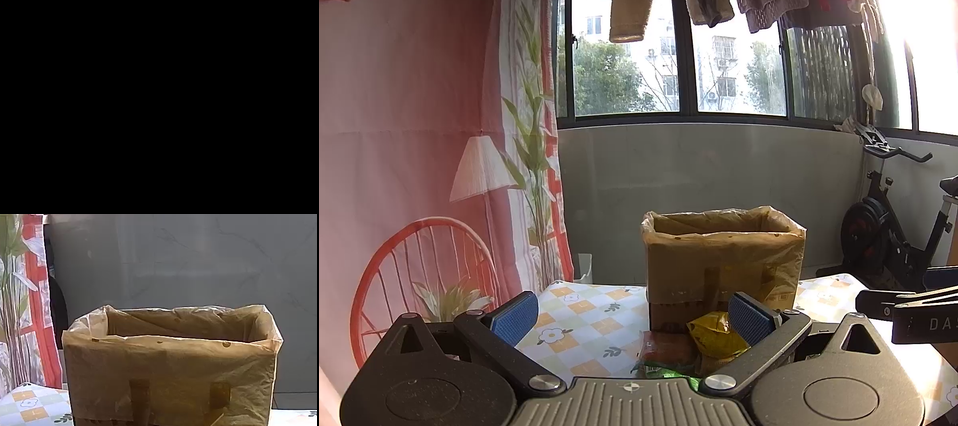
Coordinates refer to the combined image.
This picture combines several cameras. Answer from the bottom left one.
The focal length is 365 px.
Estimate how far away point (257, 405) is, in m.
0.487
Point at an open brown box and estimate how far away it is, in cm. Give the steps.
Position in the image: (172, 380)
Edges: (70, 390), (273, 390)
Span in the image = 273 - 70 = 203 px
True span ≈ 29.3 cm
Distance from the camera = focal length * true span / span in the image = 365 * 29.3 / 203 = 52.7 cm
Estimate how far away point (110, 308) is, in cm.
67.1
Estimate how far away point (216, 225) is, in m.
1.592
